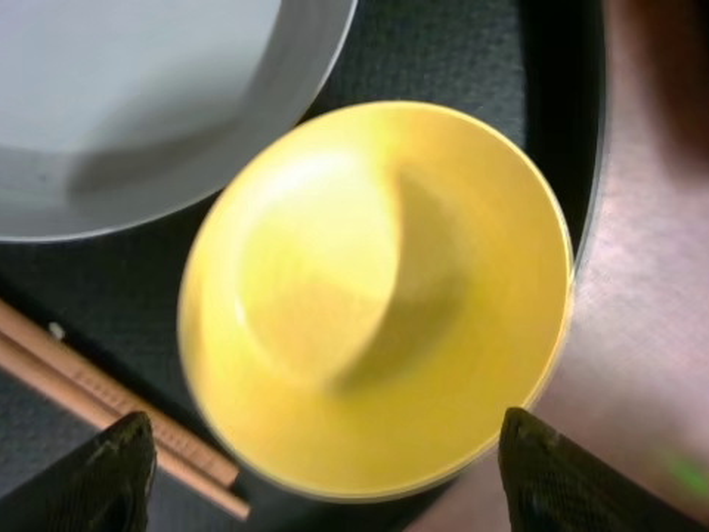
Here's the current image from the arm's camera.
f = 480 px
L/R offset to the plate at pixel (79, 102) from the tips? Left 7.7 cm
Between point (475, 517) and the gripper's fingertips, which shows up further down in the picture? Point (475, 517)
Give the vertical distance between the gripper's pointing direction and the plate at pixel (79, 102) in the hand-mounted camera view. Up 5.3 cm
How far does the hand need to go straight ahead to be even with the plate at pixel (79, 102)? 8.4 cm
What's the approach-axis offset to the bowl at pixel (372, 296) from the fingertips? 9.1 cm
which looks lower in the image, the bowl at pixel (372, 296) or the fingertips The fingertips
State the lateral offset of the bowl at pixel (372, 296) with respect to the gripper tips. Right 1.7 cm
